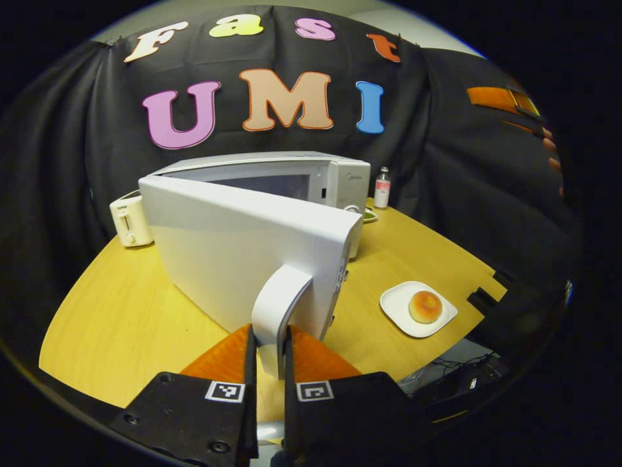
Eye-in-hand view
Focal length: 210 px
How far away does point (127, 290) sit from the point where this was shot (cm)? I'd estimate 28.1 cm.
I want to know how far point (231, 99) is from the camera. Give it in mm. 544 mm from the camera.
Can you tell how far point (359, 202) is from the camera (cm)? Around 39.2 cm.
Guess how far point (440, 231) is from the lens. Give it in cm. It's 95.9 cm away.
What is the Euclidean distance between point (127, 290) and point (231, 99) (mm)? It's about 732 mm.
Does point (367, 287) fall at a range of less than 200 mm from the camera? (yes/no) no
